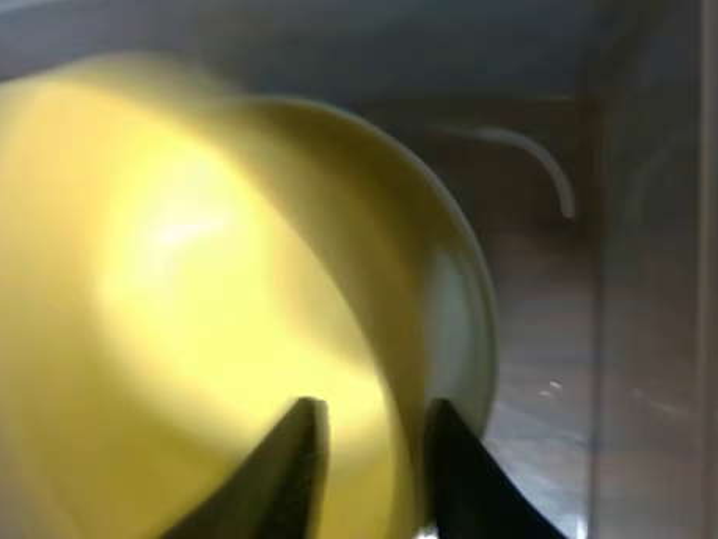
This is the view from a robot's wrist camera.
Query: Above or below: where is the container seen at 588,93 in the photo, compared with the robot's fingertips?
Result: The container seen at 588,93 appears above the robot's fingertips in the photo.
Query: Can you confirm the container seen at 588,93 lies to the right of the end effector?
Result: Yes.
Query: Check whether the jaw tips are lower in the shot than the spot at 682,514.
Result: No.
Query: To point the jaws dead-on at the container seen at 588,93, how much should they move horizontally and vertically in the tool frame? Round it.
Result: Move 7 cm to the right and 5 cm up.
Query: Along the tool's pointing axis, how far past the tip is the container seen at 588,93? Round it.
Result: That'd be 9 cm.
